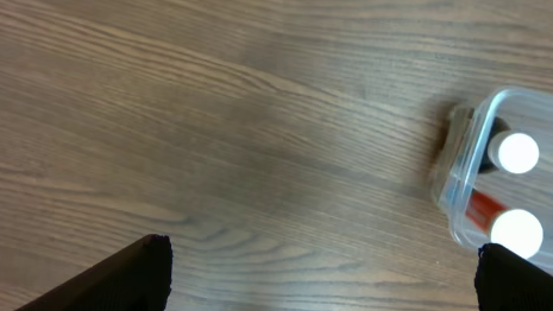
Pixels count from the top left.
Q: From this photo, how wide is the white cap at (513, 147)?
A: Somewhere near 3.5 centimetres.
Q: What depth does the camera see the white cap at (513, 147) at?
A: Roughly 28.0 centimetres from the viewpoint.
